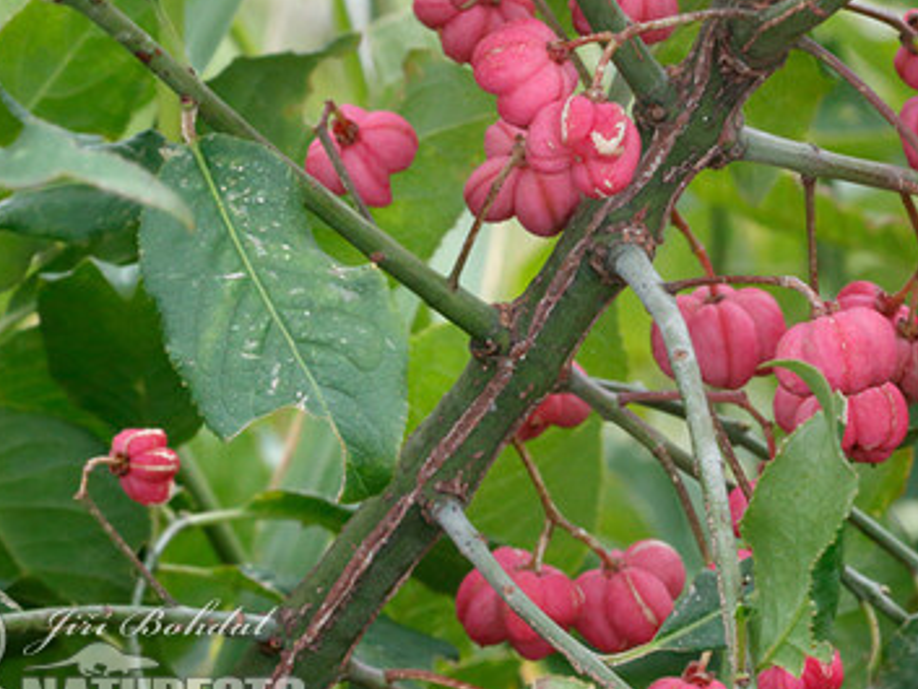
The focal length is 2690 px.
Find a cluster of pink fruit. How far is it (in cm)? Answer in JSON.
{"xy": [578, 601], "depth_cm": 29.6}
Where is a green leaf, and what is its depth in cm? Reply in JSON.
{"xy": [274, 310], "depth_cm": 25.6}
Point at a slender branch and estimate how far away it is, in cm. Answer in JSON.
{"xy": [240, 128], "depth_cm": 26.5}
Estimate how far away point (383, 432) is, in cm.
25.4
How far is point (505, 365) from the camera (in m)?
0.28
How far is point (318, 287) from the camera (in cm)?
25.8
